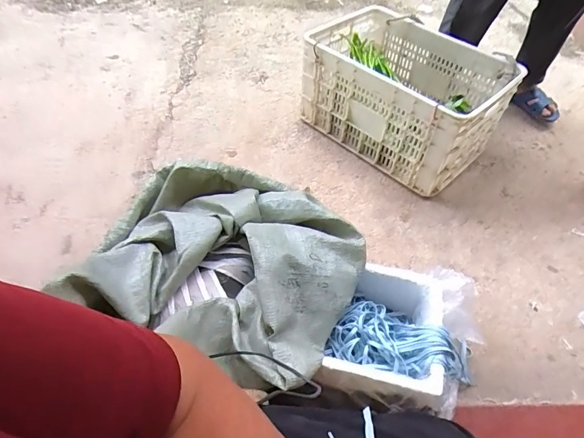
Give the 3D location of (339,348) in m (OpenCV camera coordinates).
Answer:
(0.095, 0.258, 0.762)

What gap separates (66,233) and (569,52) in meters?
2.07

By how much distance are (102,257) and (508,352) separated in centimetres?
90.2

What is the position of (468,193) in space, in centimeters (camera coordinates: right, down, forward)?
(55.7, -8.2, 119.4)

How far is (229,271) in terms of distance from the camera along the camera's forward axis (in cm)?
81.1

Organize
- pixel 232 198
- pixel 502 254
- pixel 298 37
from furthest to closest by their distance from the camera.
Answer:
pixel 298 37, pixel 502 254, pixel 232 198

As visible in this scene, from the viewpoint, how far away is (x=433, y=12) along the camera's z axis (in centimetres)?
180.4

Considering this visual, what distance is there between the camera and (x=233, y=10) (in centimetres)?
190.6

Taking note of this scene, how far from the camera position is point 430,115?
0.99 meters

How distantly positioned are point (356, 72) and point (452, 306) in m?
0.70

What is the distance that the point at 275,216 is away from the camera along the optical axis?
895 mm

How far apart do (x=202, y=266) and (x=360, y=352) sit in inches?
14.48

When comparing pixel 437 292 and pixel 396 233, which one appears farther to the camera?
pixel 396 233

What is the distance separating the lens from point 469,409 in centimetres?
76.4

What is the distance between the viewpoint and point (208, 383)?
298 millimetres

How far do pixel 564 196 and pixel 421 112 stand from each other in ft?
1.92

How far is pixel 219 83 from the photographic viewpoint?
1.64m

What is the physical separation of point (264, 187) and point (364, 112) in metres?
0.43

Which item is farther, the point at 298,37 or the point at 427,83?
the point at 298,37

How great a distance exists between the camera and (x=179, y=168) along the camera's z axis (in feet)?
3.07

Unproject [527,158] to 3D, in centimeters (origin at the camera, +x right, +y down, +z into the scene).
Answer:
(81.6, -21.1, 130.9)

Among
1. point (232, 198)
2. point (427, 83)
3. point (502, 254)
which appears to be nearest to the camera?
point (232, 198)

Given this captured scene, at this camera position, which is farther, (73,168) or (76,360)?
(73,168)
